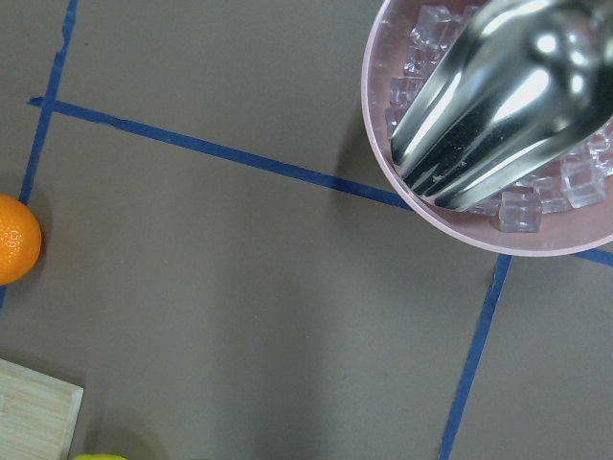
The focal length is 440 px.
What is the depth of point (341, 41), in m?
0.360
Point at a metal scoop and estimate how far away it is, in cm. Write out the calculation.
Location: (520, 90)
Endpoints: (465, 29), (555, 158)
Size in pixels = sqrt((555 - 465)^2 + (158 - 29)^2) = 157 px
Real size: about 9.5 cm
Distance = focal length * real size / size in pixels = 440 * 9.5 / 157 = 26.6 cm
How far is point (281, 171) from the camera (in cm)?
36.8
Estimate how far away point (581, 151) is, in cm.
29.7
